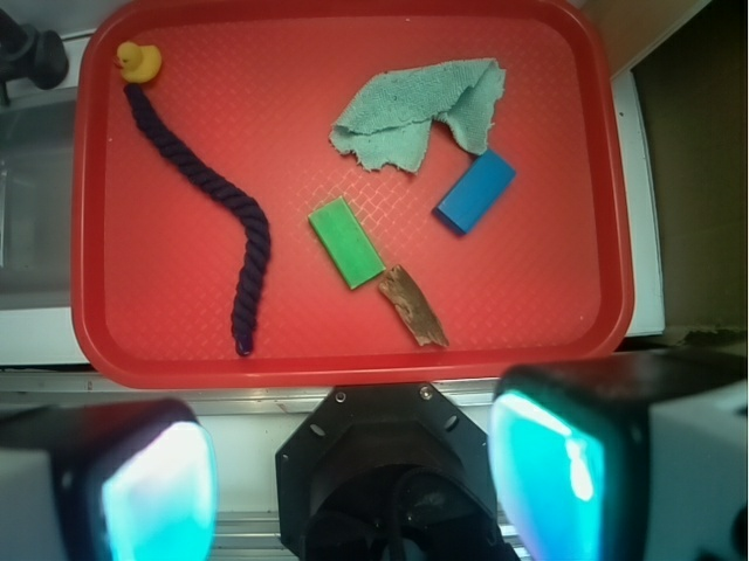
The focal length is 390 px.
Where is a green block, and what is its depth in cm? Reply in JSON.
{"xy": [342, 234], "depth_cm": 28.7}
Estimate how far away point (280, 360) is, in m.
0.29
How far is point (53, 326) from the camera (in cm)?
29.9
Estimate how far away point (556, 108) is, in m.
0.30
